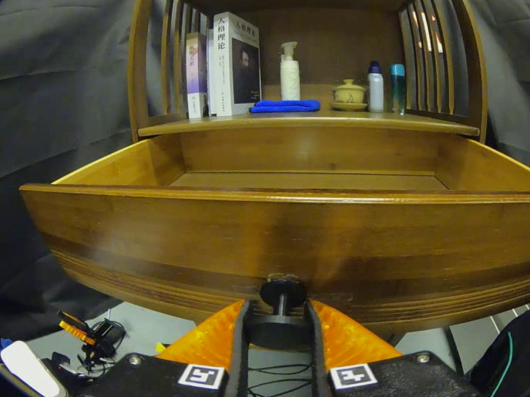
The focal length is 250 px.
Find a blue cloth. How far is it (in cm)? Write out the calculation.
Pixel: (286, 106)
Endpoints: (252, 107), (320, 106)
Size in the image = √((320 − 252)² + (107 − 106)²) = 68 px
True size ≈ 14.1 cm
Depth = focal length × true size / size in the image = 250 × 14.1 / 68 = 51.8 cm
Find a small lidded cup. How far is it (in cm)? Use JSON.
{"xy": [350, 94], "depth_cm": 48.3}
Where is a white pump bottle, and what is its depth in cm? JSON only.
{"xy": [290, 72], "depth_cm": 49.4}
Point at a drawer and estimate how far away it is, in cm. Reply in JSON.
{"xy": [310, 241], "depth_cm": 12.8}
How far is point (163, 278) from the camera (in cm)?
16.2
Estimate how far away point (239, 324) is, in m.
0.109
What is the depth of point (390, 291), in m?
0.138
